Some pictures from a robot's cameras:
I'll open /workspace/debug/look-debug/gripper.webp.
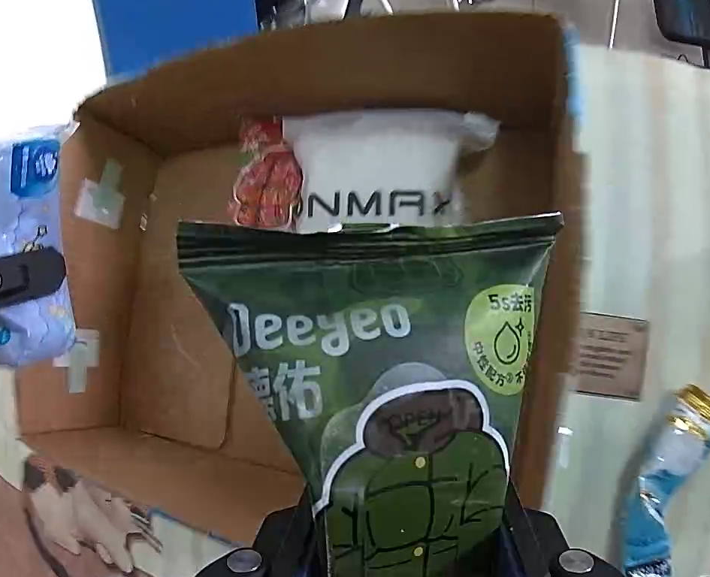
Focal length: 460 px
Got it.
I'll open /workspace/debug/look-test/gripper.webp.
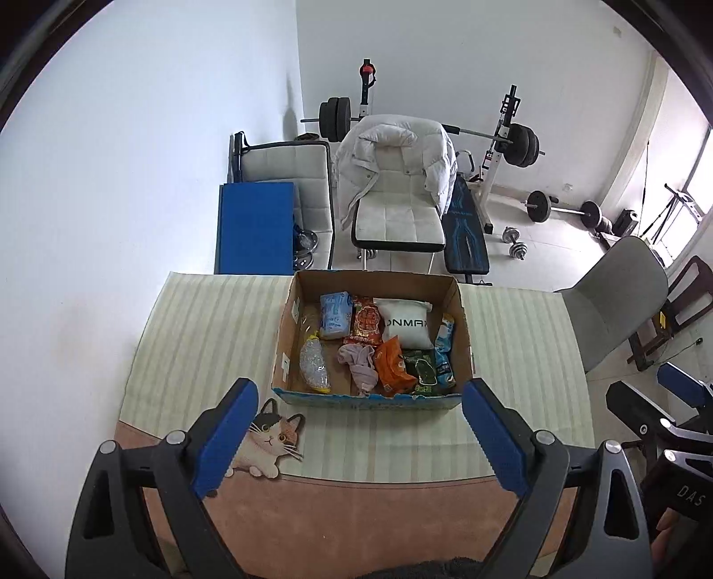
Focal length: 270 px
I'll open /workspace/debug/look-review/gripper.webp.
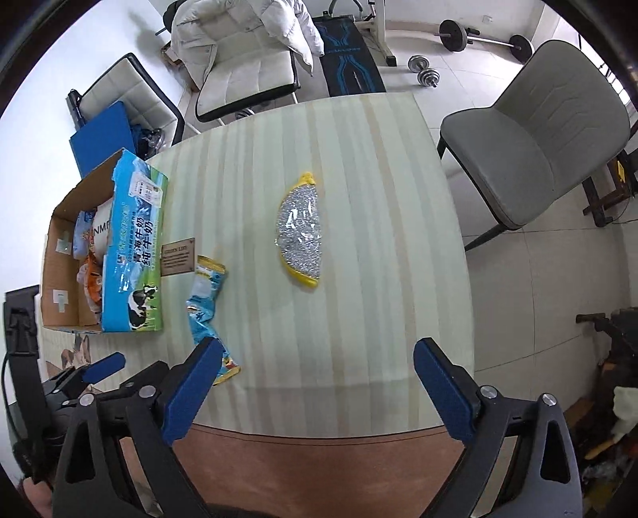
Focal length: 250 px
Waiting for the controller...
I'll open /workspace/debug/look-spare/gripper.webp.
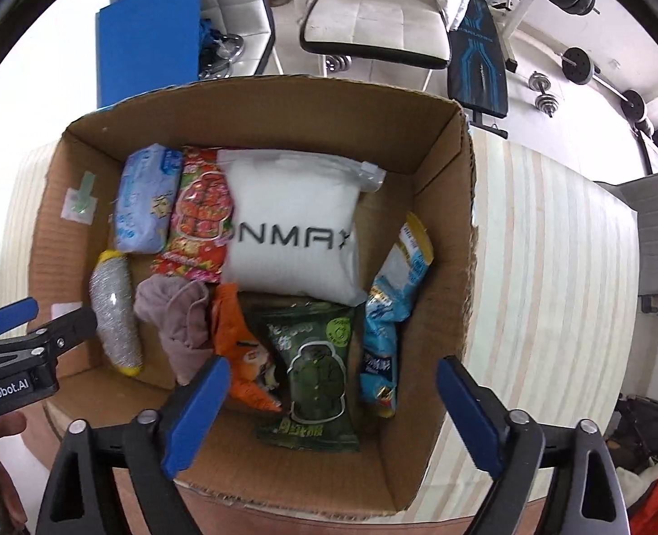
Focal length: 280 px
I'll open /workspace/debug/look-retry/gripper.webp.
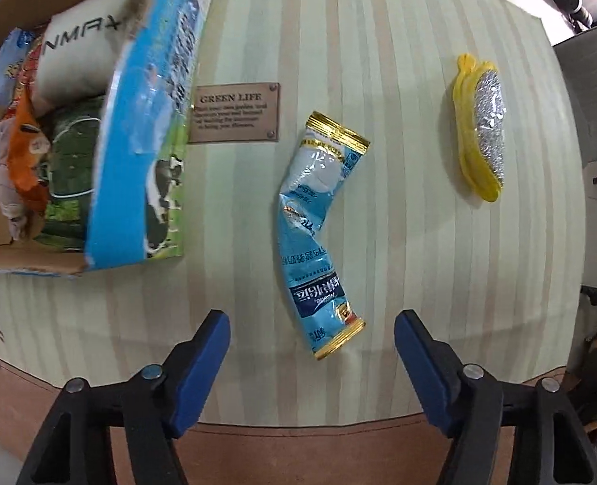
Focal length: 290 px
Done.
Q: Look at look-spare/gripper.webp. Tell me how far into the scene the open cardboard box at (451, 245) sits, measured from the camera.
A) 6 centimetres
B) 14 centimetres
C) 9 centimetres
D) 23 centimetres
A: B)
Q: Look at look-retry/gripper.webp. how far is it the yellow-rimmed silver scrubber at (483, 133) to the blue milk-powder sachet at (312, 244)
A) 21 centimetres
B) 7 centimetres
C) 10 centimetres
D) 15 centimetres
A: D)
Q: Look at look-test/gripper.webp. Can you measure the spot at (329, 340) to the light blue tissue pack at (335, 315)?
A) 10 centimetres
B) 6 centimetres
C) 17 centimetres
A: B)
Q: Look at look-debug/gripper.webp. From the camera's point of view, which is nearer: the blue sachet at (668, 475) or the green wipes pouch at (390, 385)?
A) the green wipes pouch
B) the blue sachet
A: A)
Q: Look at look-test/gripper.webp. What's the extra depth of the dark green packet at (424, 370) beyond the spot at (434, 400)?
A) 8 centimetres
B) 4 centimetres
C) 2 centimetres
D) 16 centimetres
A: A)
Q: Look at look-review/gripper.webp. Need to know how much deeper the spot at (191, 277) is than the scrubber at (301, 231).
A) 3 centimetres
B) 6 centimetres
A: B)
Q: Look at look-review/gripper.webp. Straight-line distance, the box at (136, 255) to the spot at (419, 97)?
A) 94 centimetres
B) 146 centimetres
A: B)
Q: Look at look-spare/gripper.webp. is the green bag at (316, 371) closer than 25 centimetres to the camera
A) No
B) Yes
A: B)
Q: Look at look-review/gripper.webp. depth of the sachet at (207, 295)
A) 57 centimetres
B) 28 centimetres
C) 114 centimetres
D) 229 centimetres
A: B)
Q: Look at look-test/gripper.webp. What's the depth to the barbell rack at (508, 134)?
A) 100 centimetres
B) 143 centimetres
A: B)
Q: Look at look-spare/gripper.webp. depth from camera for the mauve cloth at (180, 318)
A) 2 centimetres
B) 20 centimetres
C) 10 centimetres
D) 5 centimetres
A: B)
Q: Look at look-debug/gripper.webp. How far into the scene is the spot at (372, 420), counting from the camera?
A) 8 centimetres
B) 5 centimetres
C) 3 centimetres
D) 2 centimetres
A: A)
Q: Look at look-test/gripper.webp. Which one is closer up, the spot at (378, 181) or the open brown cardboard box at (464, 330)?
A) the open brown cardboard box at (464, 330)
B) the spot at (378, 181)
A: A)
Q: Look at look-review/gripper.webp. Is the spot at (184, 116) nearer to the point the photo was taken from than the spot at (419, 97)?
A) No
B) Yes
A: A)
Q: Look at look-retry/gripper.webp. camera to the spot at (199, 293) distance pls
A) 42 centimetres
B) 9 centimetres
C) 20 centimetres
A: C)
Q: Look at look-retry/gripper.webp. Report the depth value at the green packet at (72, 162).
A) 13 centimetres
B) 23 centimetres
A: A)
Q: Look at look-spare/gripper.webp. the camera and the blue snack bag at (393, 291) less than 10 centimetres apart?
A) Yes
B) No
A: B)
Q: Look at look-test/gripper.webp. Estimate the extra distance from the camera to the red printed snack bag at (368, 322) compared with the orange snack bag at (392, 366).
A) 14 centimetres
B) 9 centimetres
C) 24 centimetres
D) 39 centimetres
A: B)
